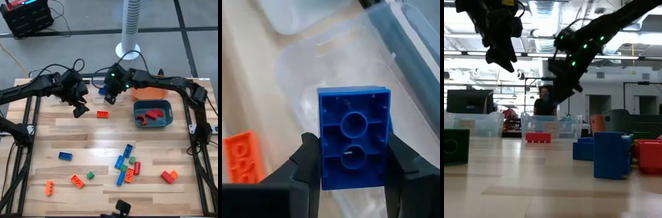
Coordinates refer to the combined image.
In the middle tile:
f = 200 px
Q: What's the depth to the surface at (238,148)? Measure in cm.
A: 19.7 cm
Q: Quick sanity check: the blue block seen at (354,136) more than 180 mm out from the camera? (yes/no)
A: No
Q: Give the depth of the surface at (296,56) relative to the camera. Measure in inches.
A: 9.8 in
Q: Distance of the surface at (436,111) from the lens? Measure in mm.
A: 217 mm
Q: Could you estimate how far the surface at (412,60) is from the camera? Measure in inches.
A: 8.9 in
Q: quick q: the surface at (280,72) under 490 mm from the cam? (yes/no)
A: Yes
